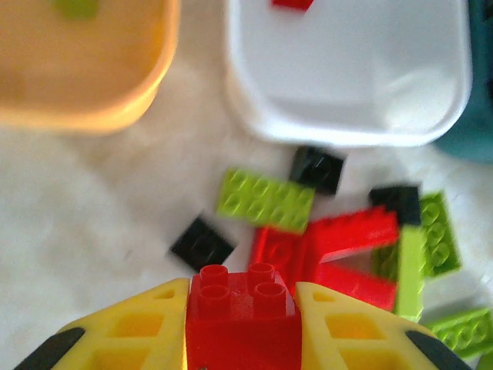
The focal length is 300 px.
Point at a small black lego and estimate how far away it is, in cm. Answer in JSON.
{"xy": [202, 243], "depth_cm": 18.9}
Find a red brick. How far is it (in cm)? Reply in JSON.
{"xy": [243, 307], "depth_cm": 8.2}
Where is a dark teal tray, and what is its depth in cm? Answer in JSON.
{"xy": [471, 142], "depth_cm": 22.6}
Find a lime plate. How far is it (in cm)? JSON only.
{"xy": [265, 202], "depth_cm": 20.3}
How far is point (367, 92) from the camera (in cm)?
25.4
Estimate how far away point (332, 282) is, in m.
0.20
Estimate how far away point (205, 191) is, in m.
0.21
